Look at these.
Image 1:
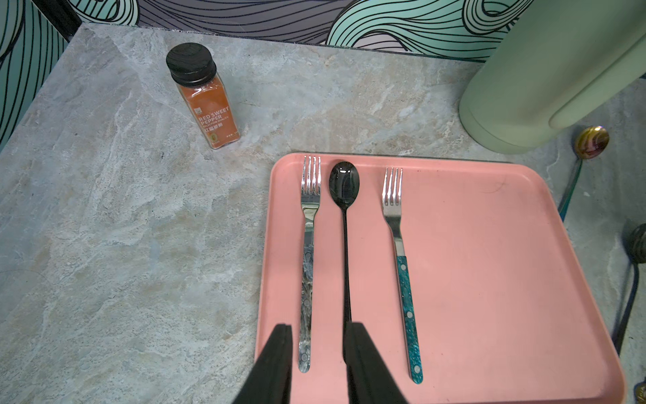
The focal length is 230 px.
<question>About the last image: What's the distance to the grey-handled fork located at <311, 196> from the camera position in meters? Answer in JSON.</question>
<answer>{"estimate_m": 0.29}</answer>
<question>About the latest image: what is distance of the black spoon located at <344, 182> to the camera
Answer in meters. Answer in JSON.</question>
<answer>{"estimate_m": 0.28}</answer>
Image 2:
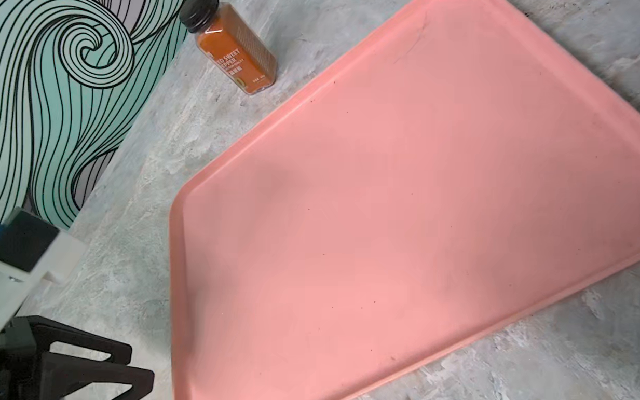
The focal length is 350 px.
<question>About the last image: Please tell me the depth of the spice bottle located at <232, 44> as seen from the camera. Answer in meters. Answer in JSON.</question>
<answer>{"estimate_m": 0.38}</answer>
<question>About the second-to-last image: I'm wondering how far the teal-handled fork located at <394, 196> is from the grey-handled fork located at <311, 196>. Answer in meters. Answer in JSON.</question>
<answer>{"estimate_m": 0.11}</answer>
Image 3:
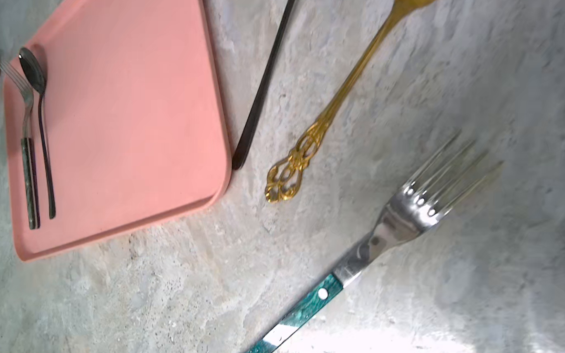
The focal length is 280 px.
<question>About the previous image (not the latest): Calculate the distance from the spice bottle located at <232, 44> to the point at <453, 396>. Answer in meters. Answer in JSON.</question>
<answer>{"estimate_m": 0.36}</answer>
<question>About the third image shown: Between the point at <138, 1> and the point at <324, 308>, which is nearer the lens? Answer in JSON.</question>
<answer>{"estimate": "point at <324, 308>"}</answer>
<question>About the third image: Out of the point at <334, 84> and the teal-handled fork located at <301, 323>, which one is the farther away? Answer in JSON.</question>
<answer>{"estimate": "teal-handled fork located at <301, 323>"}</answer>
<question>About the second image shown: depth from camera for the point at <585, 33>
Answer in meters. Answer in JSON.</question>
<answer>{"estimate_m": 0.24}</answer>
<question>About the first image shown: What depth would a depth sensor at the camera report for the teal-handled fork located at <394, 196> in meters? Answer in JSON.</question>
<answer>{"estimate_m": 0.30}</answer>
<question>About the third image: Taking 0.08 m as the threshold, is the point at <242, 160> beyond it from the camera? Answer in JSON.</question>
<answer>{"estimate": true}</answer>
